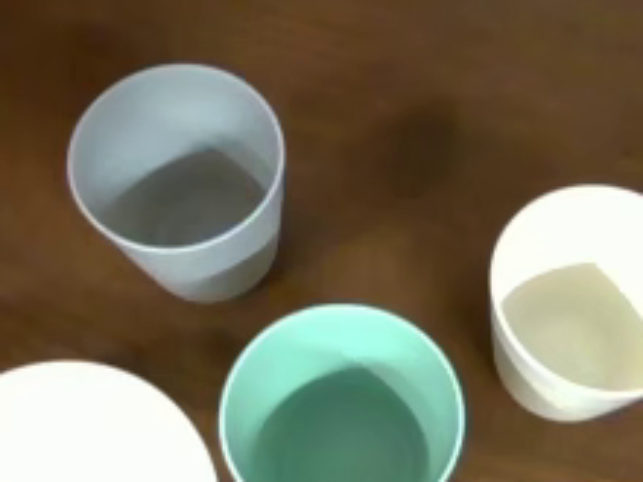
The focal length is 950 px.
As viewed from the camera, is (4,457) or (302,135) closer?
(4,457)

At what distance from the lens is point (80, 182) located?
0.35 m

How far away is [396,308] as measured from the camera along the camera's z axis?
1.347 ft

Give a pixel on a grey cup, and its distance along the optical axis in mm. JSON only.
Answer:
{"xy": [176, 173], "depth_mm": 411}

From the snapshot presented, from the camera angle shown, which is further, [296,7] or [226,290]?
[296,7]

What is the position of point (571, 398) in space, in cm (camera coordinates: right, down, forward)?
(8.7, 5.5, 32.3)

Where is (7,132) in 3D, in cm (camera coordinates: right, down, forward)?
(-14.8, -5.1, 46.1)

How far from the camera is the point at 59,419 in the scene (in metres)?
0.37

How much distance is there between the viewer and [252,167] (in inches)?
15.73

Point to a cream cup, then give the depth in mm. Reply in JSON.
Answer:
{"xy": [603, 302], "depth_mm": 387}

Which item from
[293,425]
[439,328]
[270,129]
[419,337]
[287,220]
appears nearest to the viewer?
[419,337]

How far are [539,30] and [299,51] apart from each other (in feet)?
0.39

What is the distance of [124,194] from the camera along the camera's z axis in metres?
0.39

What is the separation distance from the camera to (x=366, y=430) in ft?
1.25

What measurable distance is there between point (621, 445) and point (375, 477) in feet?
0.33

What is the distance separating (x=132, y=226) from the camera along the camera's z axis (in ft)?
1.31

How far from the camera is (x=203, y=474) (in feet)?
1.14

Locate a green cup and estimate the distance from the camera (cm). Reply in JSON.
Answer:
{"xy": [340, 425], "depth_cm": 38.3}

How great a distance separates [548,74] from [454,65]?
0.149 feet

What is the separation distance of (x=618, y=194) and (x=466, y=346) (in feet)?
0.34
